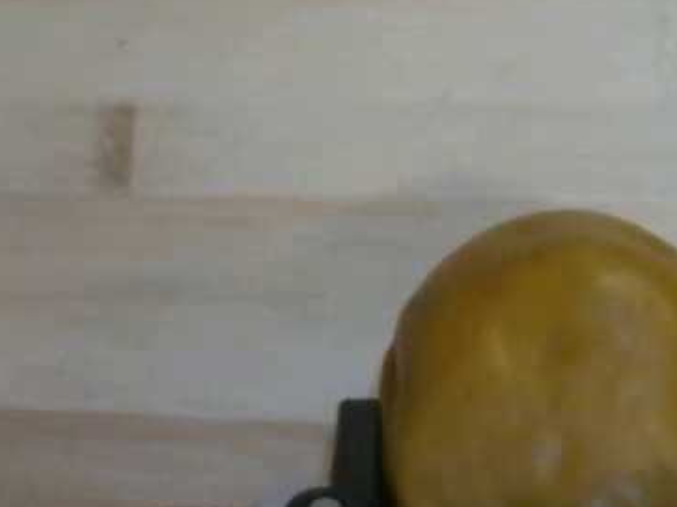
Of the pair the spot at [62, 366] and the spot at [655, 366], the one farther out is the spot at [62, 366].
Of the pair the spot at [219, 448] and the spot at [53, 56], the one farther out is the spot at [53, 56].
The depth of the spot at [217, 123] is 25 cm.
The depth of the spot at [211, 472] is 22 cm.
Between the spot at [219, 448] and the spot at [53, 56], the distance is 10 cm.
